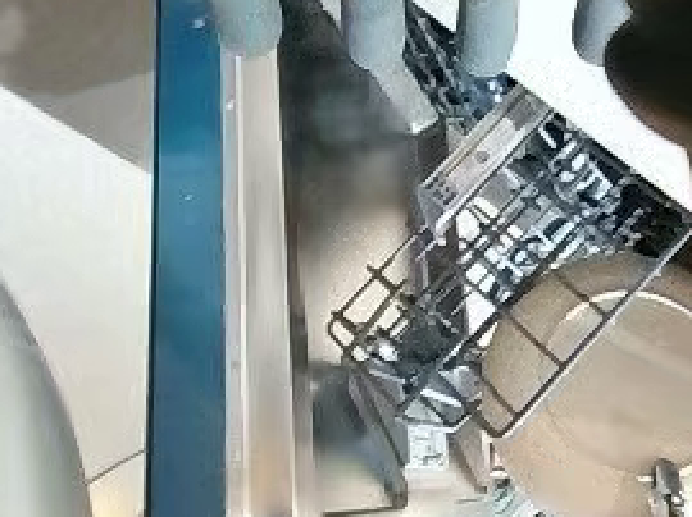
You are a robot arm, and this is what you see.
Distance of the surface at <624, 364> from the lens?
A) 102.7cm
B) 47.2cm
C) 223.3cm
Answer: B)
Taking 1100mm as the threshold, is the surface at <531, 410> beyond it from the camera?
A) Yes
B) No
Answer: B)
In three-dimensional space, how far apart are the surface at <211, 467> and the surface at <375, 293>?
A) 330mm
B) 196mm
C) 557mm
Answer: B)
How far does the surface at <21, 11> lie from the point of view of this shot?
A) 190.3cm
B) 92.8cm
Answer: B)
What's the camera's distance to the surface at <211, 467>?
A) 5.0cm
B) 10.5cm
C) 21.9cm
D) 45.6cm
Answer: D)
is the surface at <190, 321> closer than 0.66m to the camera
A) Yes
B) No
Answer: A)
